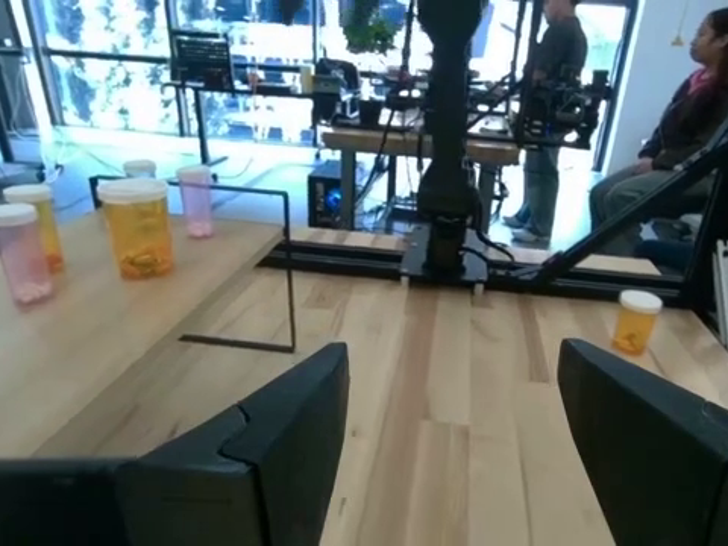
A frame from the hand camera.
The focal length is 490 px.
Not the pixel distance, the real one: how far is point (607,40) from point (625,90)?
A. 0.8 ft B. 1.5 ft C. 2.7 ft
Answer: B
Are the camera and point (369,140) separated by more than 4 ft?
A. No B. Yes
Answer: B
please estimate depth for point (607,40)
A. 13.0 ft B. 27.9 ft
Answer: A
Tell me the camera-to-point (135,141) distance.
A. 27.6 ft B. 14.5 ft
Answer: B
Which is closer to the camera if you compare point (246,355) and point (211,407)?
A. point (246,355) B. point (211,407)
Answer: B
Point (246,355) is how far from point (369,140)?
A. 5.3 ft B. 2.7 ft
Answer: A
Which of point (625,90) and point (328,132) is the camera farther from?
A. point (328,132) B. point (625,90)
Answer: B
